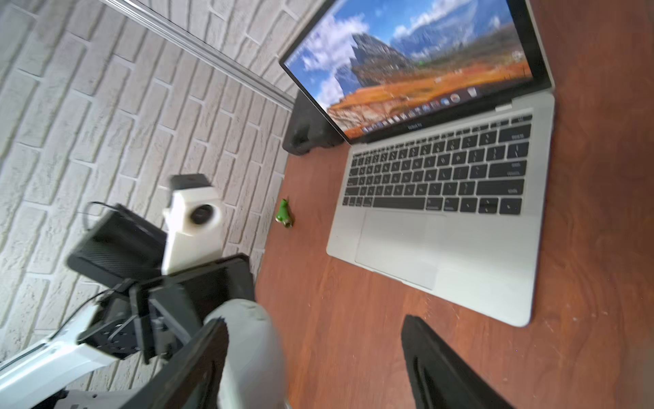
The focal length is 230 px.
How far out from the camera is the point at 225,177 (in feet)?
2.44

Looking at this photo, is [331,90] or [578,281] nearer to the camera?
[578,281]

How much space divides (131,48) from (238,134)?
1.086ft

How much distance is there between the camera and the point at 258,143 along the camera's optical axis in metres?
0.80

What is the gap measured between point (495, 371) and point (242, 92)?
0.84 meters

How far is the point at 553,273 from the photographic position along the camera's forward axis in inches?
7.62

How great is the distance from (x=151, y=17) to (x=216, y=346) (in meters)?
0.83

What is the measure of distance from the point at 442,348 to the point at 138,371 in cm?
82.4

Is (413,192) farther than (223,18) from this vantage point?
No

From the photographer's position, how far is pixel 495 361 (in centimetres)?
21.0

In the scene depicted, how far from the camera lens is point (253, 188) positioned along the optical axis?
78.9 centimetres

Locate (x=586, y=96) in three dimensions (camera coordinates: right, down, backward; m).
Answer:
(0.243, -0.087, -0.205)

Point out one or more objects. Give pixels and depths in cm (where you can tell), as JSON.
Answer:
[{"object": "mouse", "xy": [251, 347]}, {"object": "silver laptop", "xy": [442, 230], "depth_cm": 27.4}]

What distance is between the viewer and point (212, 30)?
24.49 inches

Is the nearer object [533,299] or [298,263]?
[533,299]

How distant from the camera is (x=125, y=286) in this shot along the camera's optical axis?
245 millimetres

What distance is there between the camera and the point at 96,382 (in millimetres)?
559

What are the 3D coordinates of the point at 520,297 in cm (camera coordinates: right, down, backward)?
(18.3, 8.0, -20.4)
